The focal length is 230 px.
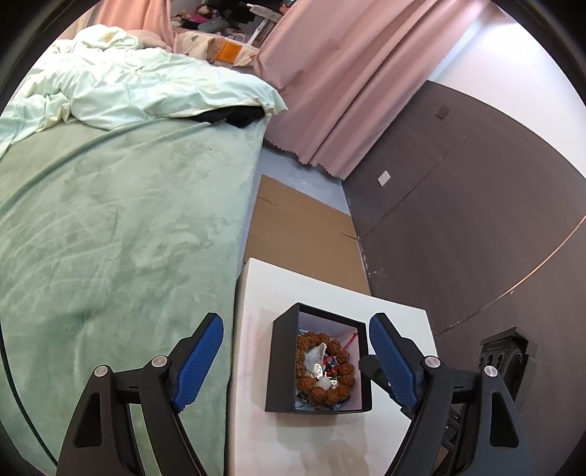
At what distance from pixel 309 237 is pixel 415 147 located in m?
0.848

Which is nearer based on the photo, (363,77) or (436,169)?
(436,169)

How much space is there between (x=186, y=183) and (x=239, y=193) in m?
0.102

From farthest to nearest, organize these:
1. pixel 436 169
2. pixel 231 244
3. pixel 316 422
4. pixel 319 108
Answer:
pixel 319 108 > pixel 436 169 > pixel 231 244 > pixel 316 422

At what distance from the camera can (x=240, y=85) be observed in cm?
51.3

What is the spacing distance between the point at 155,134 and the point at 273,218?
0.756 metres

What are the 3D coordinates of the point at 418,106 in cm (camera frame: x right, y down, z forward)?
(83.0, -100.7, 111.3)

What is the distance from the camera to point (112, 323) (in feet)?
0.535

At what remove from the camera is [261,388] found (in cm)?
20.9

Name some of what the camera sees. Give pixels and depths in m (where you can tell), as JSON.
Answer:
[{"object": "brown bead bracelet", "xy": [326, 367]}, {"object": "black box", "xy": [279, 365], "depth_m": 0.208}, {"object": "green bed cover", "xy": [110, 237], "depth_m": 0.205}]

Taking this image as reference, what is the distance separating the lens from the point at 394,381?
2.97 inches

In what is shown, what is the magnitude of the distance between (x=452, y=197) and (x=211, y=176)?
965mm

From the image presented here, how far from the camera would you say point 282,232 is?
3.471 ft

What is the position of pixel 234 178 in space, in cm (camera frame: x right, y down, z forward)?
(-11.7, -14.9, 40.9)

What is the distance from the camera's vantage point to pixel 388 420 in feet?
0.823

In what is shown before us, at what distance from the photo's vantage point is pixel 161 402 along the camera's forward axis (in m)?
0.050

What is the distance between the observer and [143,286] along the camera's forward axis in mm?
204

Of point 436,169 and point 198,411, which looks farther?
point 436,169
